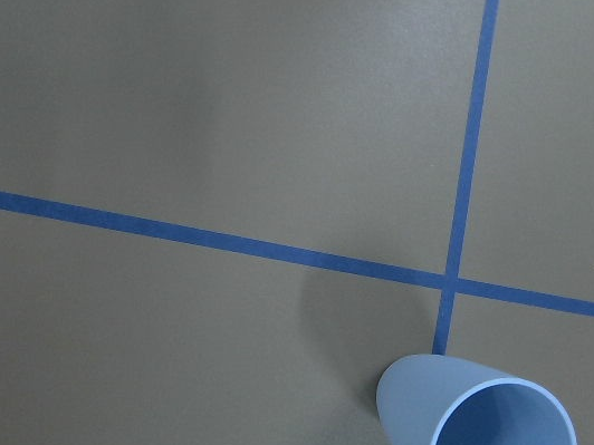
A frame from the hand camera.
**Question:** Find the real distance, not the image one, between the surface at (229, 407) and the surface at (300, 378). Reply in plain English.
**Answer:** The direct distance between the surface at (229, 407) and the surface at (300, 378) works out to 1.9 inches.

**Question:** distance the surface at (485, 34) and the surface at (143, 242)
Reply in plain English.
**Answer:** Measured point to point, the surface at (485, 34) and the surface at (143, 242) are 10.6 inches apart.

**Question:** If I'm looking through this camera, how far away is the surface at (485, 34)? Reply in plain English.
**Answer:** From the look of it, the surface at (485, 34) is 14.1 inches from the camera.

